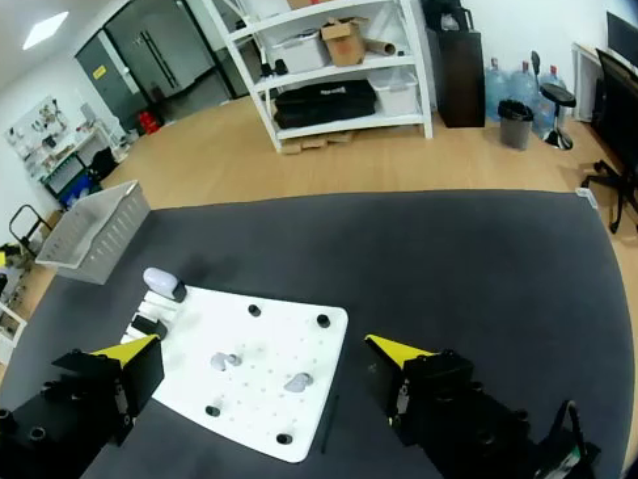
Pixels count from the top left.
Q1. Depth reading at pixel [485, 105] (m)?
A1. The camera sees pixel [485, 105] at a depth of 1.56m.

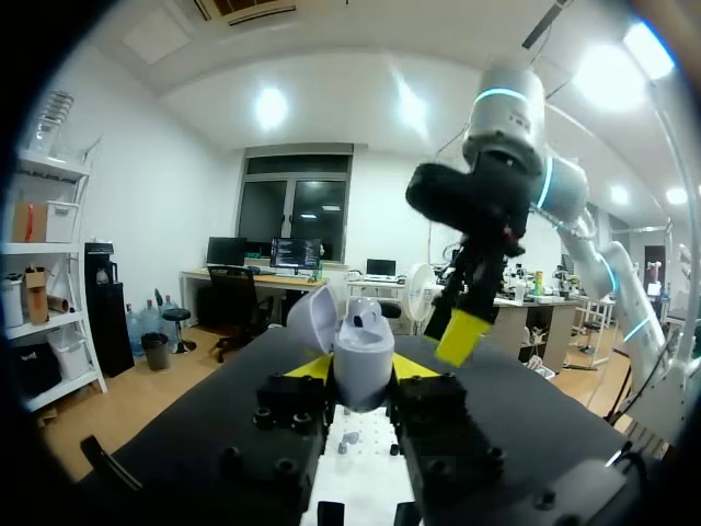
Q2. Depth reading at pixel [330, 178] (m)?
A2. The camera sees pixel [330, 178] at a depth of 2.91m.

